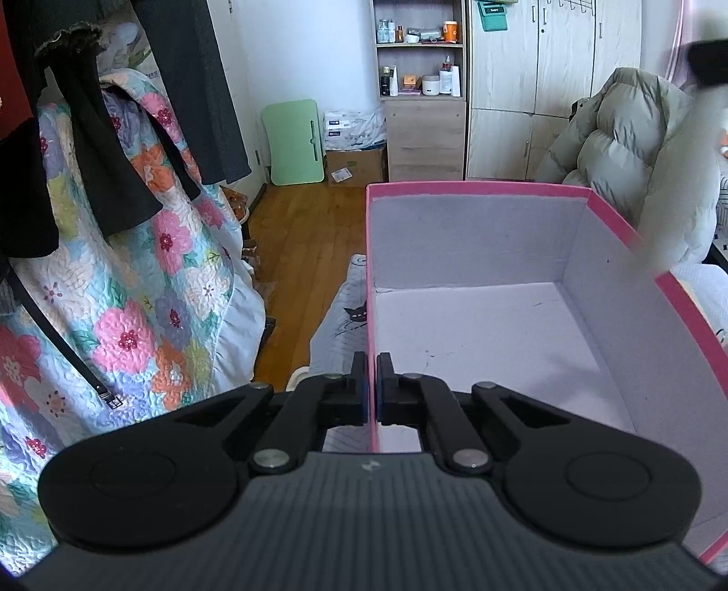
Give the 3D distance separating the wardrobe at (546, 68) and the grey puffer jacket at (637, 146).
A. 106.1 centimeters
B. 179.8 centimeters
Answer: A
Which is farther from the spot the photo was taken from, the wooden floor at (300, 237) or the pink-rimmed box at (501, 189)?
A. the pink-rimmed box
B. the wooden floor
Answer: B
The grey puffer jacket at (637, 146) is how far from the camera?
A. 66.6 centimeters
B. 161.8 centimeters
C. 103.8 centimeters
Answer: A
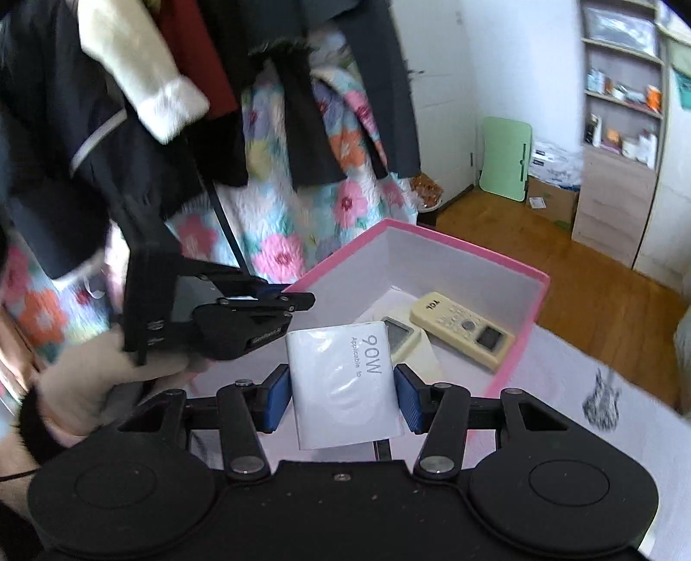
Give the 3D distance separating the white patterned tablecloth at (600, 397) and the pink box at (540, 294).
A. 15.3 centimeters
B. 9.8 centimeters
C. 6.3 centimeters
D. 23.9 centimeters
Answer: A
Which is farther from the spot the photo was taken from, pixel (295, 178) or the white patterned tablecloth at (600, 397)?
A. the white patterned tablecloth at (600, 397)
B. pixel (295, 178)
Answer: B
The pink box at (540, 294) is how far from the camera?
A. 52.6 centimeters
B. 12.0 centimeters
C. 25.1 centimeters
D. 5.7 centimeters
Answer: C
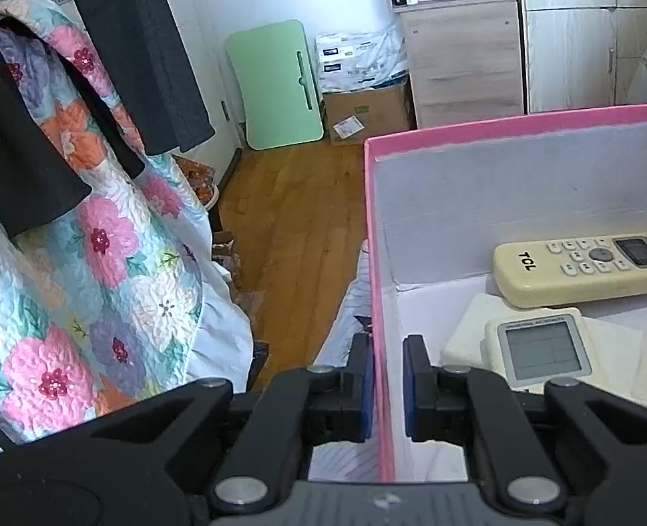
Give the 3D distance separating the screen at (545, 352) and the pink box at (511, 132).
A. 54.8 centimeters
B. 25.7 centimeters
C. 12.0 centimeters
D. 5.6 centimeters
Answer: C
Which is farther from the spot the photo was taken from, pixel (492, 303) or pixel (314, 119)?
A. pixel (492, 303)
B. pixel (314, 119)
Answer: B
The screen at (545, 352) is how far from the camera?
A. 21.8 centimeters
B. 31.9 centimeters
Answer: A
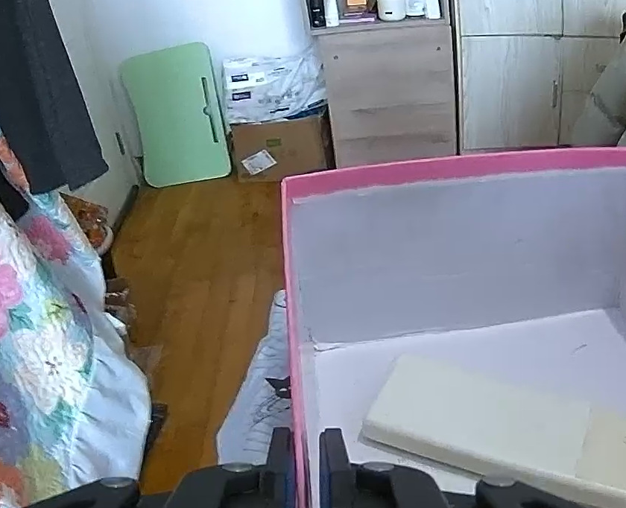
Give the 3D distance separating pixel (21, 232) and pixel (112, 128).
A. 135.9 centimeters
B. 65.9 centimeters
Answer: A
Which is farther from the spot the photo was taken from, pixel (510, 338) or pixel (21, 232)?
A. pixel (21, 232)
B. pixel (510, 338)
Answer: A
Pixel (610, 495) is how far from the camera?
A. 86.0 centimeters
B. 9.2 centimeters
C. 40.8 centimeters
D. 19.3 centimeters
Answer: D
